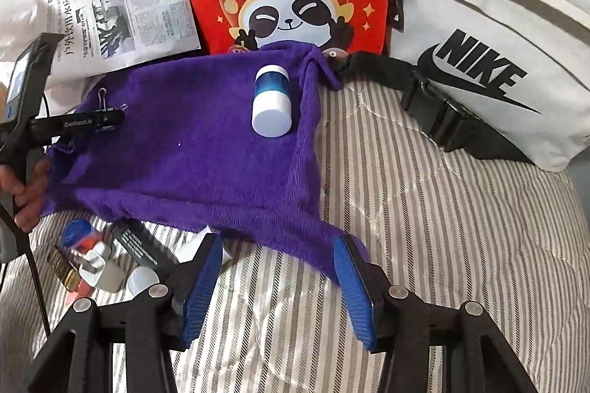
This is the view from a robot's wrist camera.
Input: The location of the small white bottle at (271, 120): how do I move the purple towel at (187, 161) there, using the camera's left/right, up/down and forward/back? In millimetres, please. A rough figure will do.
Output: right: 82mm, up: 35mm, back: 16mm
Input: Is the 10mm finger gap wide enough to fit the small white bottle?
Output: no
